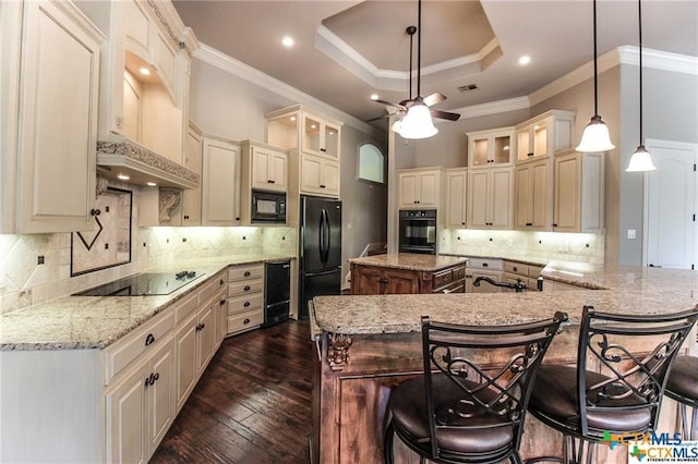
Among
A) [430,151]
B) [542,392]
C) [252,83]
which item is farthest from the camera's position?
[430,151]

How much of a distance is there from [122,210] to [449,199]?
15.4 ft

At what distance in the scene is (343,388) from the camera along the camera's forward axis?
1366 mm

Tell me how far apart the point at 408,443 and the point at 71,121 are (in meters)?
2.11

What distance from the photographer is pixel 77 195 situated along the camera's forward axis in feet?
5.49

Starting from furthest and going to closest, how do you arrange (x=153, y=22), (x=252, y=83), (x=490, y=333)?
(x=252, y=83), (x=153, y=22), (x=490, y=333)

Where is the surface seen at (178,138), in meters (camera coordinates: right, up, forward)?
(-1.48, 0.81, 2.79)

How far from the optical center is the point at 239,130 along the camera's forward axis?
4.39 m

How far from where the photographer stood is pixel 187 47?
293 centimetres

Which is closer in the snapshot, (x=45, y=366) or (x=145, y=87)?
(x=45, y=366)

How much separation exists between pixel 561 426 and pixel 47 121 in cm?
251

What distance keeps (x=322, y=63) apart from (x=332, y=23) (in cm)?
54

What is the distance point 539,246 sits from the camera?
16.3ft

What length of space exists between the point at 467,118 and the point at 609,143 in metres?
3.81

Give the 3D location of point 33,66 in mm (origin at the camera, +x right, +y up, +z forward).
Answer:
(-1359, 711, 1381)

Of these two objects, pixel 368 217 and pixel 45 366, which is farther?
pixel 368 217

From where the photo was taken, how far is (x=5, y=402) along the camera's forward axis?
1.29m

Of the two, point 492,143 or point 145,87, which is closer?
point 145,87

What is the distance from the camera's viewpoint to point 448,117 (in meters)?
3.14

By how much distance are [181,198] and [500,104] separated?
5083 millimetres

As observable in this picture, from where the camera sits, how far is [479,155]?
5406 mm

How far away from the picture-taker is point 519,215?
193 inches

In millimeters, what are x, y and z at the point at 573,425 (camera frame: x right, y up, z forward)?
(824, -711, 1179)
